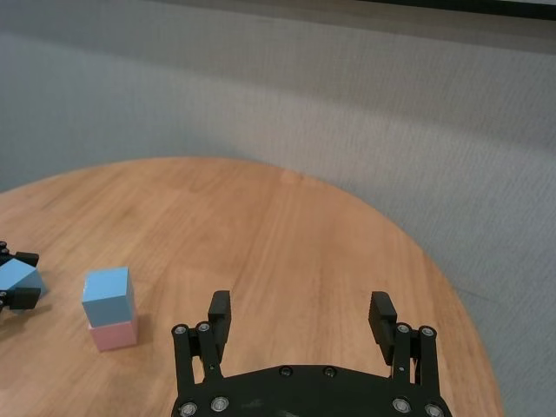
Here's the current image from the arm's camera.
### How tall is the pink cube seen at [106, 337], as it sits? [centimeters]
About 2.9 cm.

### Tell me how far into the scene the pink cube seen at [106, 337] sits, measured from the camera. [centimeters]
About 26.7 cm.

